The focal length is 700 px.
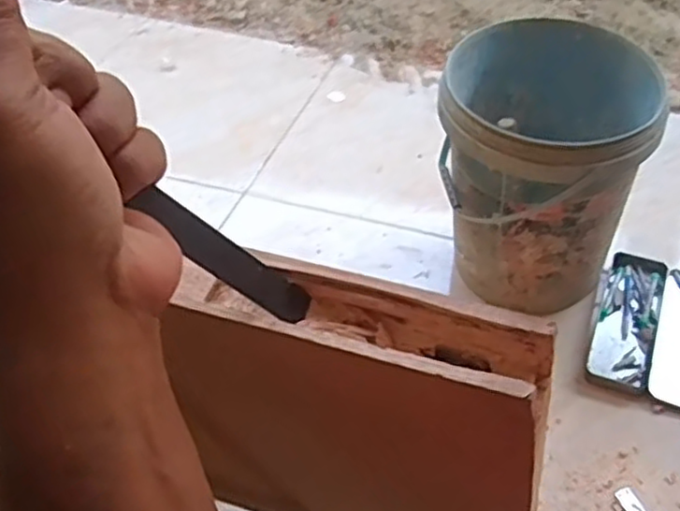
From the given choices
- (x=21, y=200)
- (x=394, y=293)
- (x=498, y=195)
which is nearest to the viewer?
(x=21, y=200)

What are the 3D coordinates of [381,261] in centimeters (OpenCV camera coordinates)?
(8.0, 0.9, 122.8)

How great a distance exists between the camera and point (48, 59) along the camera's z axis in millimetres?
260

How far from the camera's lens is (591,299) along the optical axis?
1.118 m

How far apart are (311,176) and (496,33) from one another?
1.588 ft

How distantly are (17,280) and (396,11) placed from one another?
1.634 meters

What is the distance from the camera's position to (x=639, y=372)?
0.998 metres

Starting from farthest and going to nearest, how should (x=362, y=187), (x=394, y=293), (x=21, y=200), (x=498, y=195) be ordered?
(x=362, y=187)
(x=498, y=195)
(x=394, y=293)
(x=21, y=200)

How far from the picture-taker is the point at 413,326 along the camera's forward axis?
1.022 feet

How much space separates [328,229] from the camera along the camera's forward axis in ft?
4.212

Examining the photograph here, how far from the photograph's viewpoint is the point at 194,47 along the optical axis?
1.741 m

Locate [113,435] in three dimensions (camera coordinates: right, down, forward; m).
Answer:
(-0.070, 0.058, 0.242)

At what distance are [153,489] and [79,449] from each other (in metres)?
0.032

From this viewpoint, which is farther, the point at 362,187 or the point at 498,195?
the point at 362,187

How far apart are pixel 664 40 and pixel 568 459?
43.50 inches

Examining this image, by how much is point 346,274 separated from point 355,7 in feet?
5.181

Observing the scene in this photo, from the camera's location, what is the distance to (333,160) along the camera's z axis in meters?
1.383

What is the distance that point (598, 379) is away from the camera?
3.293 ft

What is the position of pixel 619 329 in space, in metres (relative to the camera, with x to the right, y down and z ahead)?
(0.450, 0.118, 1.055)

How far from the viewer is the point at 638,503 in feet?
2.858

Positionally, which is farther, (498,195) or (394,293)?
(498,195)

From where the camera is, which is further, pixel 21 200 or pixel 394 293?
pixel 394 293

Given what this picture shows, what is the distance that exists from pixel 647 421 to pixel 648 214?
1.395 ft
